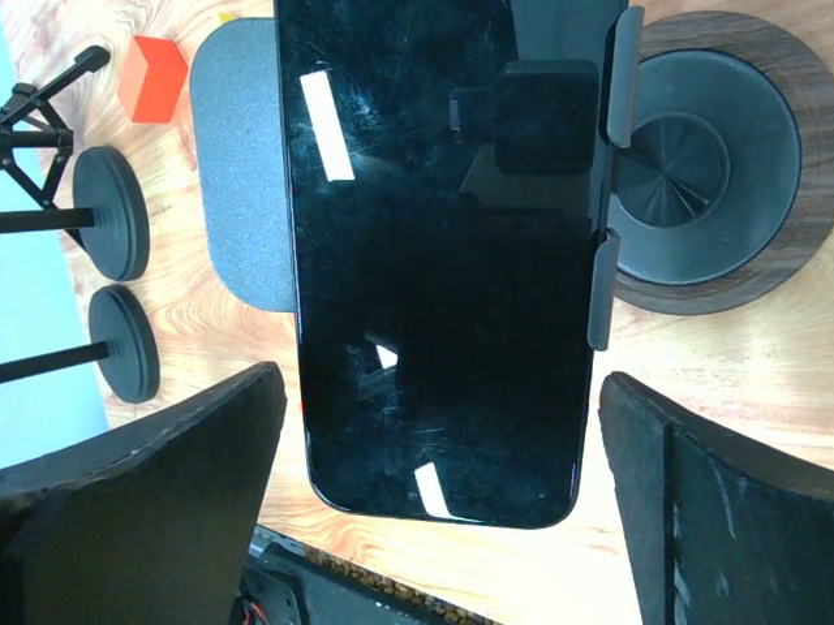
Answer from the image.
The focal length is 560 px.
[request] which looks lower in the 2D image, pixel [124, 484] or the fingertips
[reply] Pixel [124, 484].
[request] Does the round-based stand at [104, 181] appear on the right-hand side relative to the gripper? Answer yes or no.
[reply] No.
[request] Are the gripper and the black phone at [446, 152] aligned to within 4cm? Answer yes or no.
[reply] No.
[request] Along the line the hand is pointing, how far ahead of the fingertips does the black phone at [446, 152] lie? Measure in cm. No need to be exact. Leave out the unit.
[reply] 1
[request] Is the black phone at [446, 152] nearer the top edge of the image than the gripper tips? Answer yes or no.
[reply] Yes.
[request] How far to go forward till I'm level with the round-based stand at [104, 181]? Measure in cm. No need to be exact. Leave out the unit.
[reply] 28
